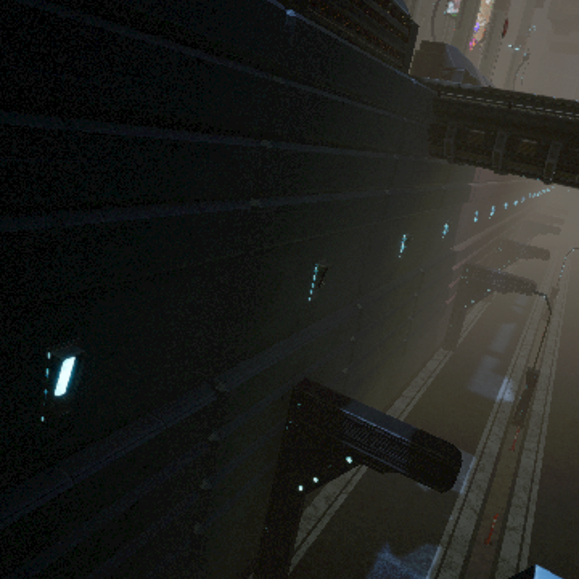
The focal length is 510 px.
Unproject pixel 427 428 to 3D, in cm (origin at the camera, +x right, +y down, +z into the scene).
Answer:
(534, 524, 2024)

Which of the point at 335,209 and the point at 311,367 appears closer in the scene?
the point at 335,209

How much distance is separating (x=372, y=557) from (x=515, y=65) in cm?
4771

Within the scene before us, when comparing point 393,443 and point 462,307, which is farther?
point 462,307

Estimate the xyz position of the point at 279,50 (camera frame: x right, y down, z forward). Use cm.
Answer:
(-14, -336, 690)

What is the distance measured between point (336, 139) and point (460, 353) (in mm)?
21324

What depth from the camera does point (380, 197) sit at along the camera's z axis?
485 inches

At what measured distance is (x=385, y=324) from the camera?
53.6 ft

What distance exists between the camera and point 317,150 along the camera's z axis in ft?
29.1

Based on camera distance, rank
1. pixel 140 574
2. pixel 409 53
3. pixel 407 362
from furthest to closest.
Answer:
pixel 407 362, pixel 409 53, pixel 140 574

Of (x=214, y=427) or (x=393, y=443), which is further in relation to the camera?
(x=393, y=443)

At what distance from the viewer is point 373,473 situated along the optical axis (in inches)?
676

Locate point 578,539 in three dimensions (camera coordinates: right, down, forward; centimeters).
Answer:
(872, 742, 1595)

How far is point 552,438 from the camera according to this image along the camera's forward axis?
835 inches

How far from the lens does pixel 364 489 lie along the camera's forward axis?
16.4 m

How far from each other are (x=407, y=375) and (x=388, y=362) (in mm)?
5327

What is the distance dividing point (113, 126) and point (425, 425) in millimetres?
18186

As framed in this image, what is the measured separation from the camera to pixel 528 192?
49.5 m

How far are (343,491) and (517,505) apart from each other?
5.75 metres

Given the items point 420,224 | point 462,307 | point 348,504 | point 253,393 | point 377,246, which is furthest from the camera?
point 462,307

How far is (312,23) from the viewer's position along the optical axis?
24.5 ft

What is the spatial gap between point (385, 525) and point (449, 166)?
11460 millimetres

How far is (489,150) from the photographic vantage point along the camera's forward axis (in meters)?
13.4
